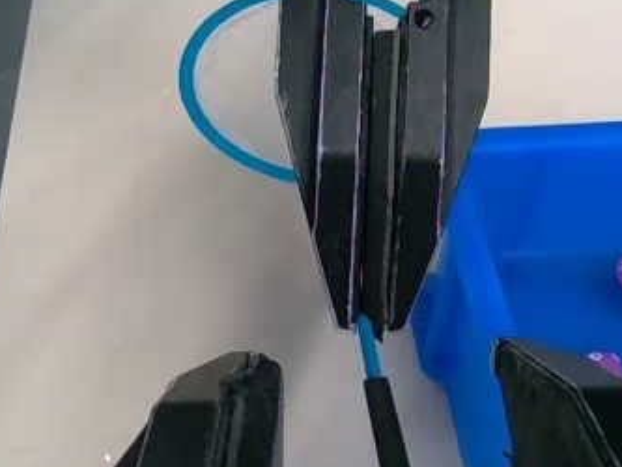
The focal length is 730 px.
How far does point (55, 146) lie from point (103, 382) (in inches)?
5.26

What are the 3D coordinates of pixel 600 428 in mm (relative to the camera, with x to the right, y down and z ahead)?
(28, 19, 67)

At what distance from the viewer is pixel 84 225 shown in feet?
1.072

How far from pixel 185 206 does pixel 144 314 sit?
59 mm

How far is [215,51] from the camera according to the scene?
402 mm

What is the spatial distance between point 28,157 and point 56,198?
31 mm

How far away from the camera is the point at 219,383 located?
0.253ft

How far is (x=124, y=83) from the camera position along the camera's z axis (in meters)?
0.387

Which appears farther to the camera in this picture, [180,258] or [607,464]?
[180,258]

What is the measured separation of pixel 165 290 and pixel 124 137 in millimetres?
95

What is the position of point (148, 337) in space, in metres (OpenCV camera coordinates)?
(-0.064, 0.041, 0.290)

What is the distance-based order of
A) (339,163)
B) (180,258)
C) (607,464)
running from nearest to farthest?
(607,464), (339,163), (180,258)

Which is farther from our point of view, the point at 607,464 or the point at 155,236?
the point at 155,236

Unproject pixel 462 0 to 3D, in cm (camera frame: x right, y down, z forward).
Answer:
(2.5, -3.8, 12.3)

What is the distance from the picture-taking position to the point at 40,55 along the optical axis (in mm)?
400

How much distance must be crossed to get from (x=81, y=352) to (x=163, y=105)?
0.469 feet

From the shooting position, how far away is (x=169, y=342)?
288 millimetres

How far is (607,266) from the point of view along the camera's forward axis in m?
0.281

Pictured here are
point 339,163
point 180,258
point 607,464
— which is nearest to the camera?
point 607,464

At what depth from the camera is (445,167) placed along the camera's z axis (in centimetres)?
11.8

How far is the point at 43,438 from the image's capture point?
10.38 inches

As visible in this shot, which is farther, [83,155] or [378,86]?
[83,155]
